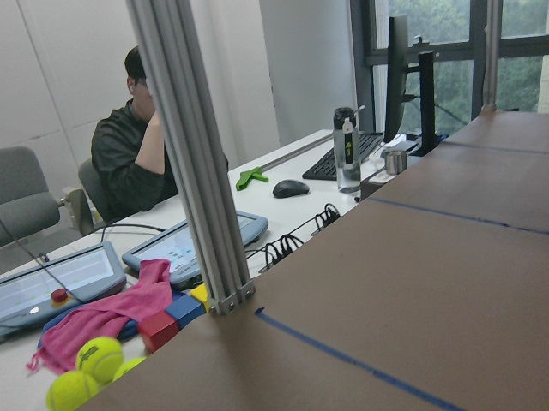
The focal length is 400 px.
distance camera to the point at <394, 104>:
1053 mm
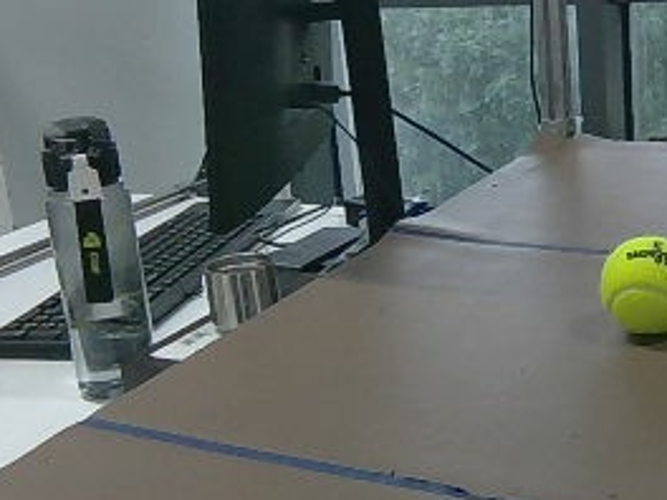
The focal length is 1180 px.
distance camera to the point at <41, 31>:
2397 mm
